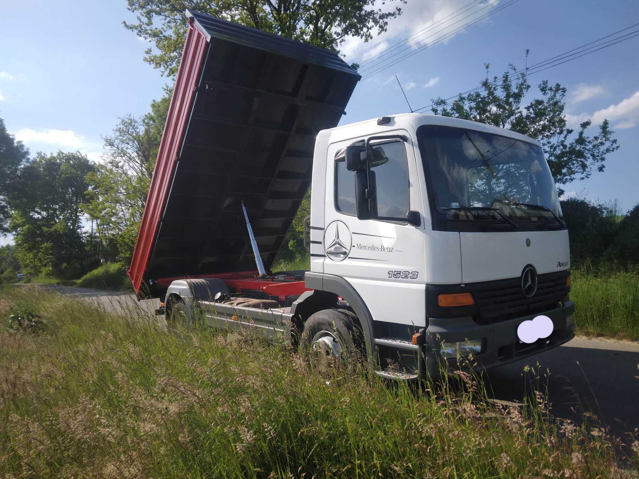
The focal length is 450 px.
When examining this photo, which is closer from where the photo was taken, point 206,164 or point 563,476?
point 563,476

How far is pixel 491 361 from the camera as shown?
353 cm

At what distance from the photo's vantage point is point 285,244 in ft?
65.2

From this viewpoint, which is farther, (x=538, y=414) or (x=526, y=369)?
(x=538, y=414)

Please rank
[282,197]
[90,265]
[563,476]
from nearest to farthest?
[563,476] < [282,197] < [90,265]

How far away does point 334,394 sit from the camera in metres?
2.95

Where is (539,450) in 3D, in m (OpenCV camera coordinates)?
(1.12, 1.08, 2.29)

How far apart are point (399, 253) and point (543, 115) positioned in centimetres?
1294

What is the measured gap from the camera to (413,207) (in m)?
3.66

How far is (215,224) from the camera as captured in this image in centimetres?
694

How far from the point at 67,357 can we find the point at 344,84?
4756mm

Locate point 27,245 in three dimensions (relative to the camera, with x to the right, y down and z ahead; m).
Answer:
(-29.81, 0.59, 45.84)

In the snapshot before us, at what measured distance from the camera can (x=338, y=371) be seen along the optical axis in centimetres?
366

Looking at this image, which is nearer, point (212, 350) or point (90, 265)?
point (212, 350)

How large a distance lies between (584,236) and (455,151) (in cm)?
1021

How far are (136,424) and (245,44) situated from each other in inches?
167

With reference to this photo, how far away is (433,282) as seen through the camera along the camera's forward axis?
3459 mm

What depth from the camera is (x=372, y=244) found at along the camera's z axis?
3973 millimetres

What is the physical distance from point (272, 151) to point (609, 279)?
6226mm

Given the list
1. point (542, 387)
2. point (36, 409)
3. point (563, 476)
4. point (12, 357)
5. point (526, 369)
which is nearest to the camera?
point (563, 476)

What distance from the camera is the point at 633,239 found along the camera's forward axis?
10805mm

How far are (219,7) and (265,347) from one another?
60.4 feet

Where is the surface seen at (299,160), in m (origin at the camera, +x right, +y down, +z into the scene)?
(-0.30, -1.19, 6.79)
